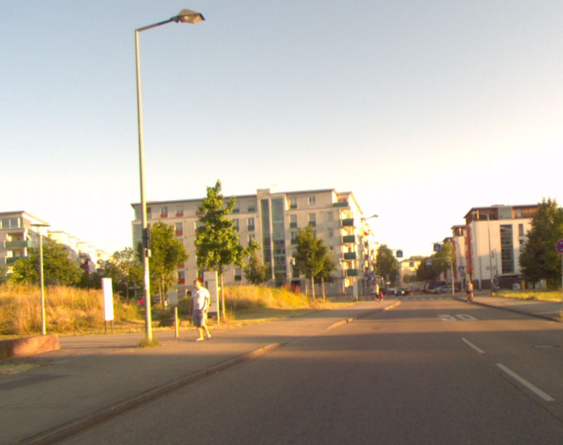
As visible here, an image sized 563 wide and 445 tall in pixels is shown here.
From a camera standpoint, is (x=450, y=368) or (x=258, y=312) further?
(x=258, y=312)

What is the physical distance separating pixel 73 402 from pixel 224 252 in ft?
44.5

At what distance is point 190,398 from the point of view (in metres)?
7.64

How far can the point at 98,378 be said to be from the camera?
9373mm

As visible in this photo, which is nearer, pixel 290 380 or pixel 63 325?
pixel 290 380

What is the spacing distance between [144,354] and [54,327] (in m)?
11.8

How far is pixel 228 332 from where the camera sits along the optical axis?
17815 mm

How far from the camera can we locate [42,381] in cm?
945

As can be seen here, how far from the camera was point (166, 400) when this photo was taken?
744 centimetres

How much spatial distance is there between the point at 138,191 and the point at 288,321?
1060cm

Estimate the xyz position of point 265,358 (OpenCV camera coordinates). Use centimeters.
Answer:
(-29, 324, 1145)

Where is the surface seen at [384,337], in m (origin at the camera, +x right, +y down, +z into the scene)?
(3.30, 3.61, 14.51)

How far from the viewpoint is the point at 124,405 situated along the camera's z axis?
22.9 ft

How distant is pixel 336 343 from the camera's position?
1359 centimetres

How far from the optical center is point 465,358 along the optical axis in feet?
31.8

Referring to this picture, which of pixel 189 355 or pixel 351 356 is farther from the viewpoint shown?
pixel 189 355

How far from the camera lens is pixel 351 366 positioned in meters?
9.52

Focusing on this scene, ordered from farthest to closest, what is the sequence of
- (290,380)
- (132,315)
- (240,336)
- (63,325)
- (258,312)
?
(258,312) > (132,315) > (63,325) > (240,336) > (290,380)

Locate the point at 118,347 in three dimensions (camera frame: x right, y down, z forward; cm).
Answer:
(-441, 360, 1460)

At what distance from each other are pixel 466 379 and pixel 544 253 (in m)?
48.2

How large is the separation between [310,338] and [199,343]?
336 centimetres

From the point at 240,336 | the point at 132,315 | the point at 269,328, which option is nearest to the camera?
the point at 240,336

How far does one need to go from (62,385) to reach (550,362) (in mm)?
9094
